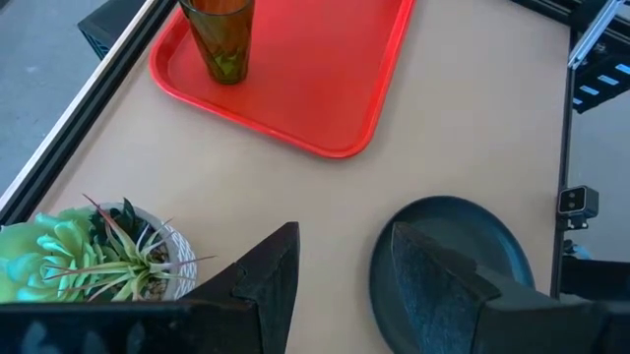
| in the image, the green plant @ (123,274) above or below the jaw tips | Below |
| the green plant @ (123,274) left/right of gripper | Left |
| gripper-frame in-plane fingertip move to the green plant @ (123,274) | 17.1 cm left, 10.7 cm down |
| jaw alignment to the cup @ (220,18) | 12.4 cm left, 10.7 cm up |
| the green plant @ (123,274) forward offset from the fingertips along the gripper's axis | 12.2 cm |
